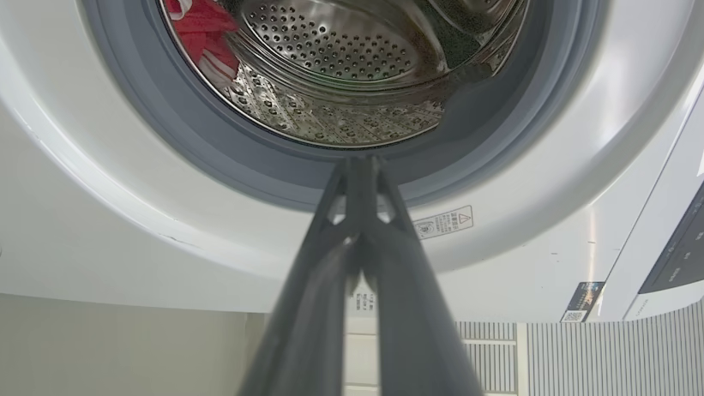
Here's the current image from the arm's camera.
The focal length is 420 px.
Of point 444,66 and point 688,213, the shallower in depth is point 688,213.
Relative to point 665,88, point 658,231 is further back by 84 mm.
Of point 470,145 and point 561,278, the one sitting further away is point 561,278.
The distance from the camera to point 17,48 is 301 mm.
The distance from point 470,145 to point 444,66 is 376 mm.
